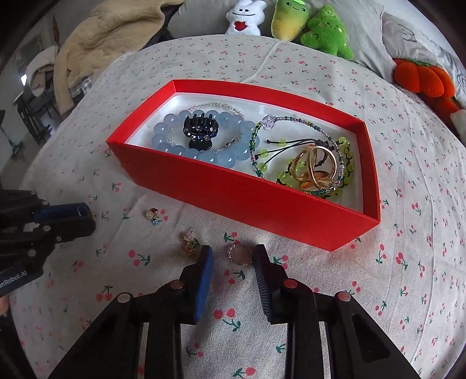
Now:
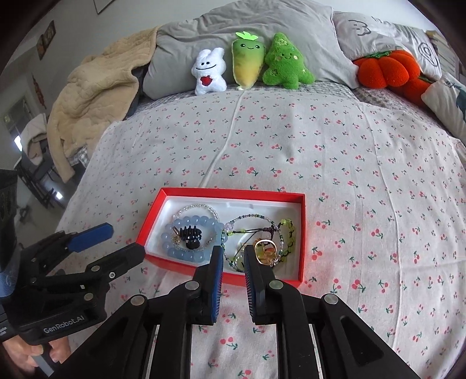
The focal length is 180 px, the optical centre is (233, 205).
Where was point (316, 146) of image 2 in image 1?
[356, 103]
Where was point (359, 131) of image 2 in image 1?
[397, 109]
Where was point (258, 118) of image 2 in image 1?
[295, 62]
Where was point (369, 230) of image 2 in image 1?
[409, 201]
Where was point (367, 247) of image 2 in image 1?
[408, 218]
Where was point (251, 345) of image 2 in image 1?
[262, 326]
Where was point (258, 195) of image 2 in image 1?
[305, 106]
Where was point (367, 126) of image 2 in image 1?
[404, 109]
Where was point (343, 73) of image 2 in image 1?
[381, 64]
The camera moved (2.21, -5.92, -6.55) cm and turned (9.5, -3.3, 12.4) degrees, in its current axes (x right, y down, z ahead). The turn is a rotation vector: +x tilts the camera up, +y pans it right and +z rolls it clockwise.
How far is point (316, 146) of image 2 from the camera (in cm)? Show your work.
Match in image 1: (356, 103)
Lens distortion: too large to triangulate
Estimated depth ≈ 27.8 cm
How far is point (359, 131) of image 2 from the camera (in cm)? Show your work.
Match in image 1: (397, 109)
Lens distortion: too large to triangulate
Estimated depth ≈ 27.0 cm
